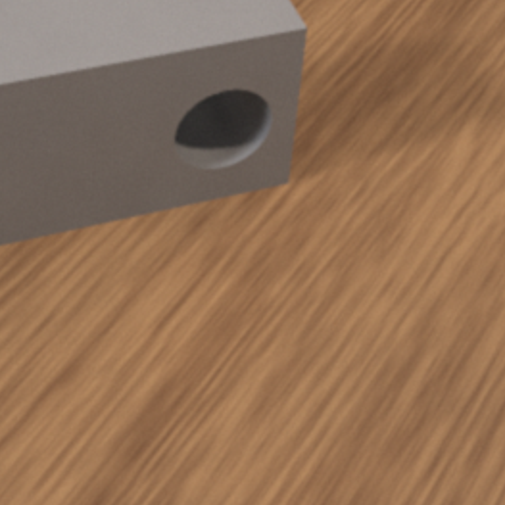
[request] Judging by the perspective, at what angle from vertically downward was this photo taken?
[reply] 42°
